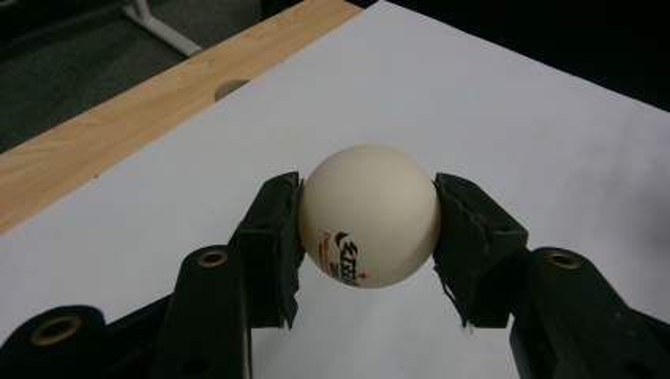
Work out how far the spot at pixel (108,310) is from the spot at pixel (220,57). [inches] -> 11.4 inches
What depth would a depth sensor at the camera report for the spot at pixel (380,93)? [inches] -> 13.2 inches
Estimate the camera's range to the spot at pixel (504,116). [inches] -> 13.1 inches
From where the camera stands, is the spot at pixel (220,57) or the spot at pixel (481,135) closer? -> the spot at pixel (481,135)
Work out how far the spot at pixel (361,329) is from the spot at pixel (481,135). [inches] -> 8.3 inches
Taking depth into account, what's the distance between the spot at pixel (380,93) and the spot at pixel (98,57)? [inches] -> 59.1 inches
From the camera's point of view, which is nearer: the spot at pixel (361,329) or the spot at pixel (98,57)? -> the spot at pixel (361,329)
